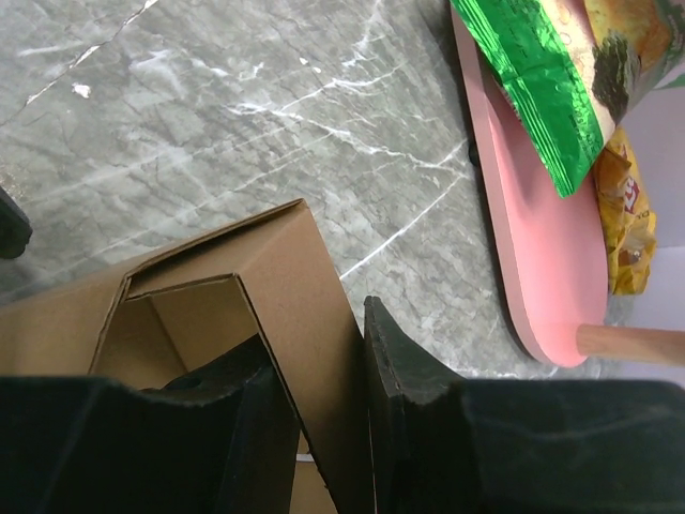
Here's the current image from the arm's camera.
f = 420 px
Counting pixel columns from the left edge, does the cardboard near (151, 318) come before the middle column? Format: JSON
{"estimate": "yes"}
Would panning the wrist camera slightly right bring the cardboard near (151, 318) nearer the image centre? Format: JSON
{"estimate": "no"}
